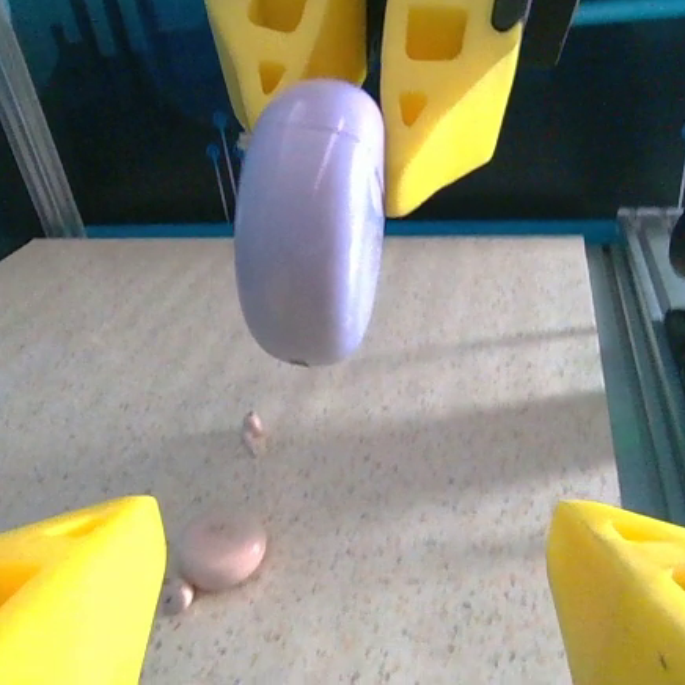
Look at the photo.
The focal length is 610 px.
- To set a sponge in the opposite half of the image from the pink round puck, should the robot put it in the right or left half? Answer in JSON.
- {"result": "right"}
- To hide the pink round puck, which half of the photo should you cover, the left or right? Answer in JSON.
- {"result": "left"}
